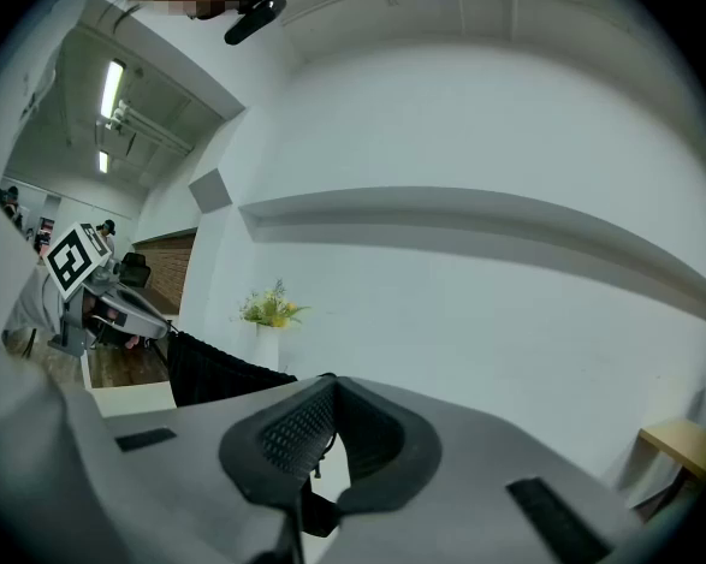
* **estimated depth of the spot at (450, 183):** 46.5cm
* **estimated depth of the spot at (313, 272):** 76.5cm
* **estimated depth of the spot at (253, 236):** 92.3cm
